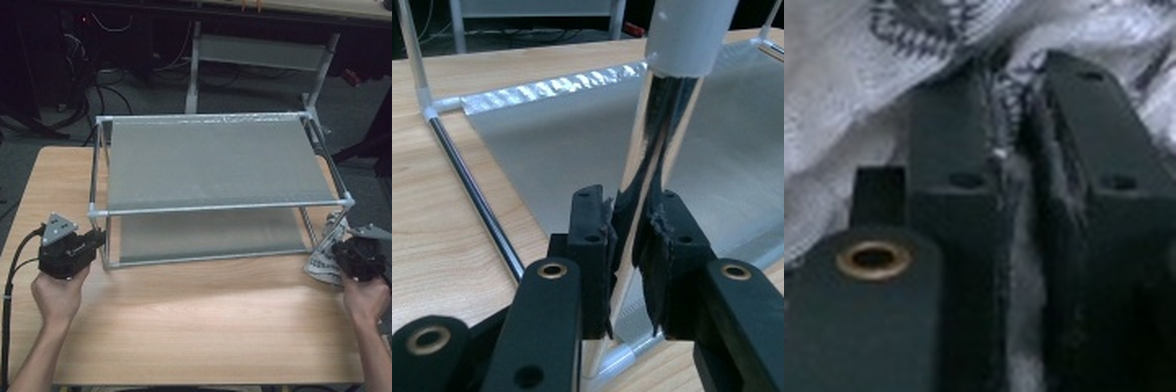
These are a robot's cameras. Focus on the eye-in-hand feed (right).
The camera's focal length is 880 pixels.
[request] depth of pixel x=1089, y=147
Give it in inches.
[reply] approximately 3.4 inches
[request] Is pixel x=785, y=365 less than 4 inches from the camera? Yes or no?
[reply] yes
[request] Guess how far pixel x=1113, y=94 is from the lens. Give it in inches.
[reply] approximately 3.9 inches
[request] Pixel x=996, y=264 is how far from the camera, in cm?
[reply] approximately 8.2 centimetres
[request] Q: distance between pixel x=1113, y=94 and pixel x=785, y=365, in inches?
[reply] approximately 2.0 inches
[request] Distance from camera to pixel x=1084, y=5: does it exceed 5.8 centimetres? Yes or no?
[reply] yes
